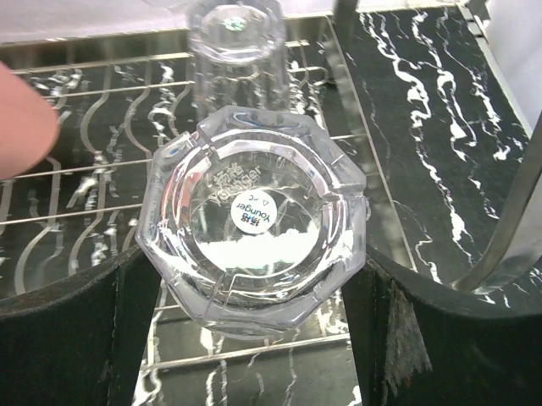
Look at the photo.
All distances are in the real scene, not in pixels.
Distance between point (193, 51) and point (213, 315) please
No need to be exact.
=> about 19 cm
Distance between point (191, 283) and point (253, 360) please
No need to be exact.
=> about 18 cm
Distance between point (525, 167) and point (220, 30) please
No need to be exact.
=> about 19 cm
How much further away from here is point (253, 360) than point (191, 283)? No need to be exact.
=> about 16 cm
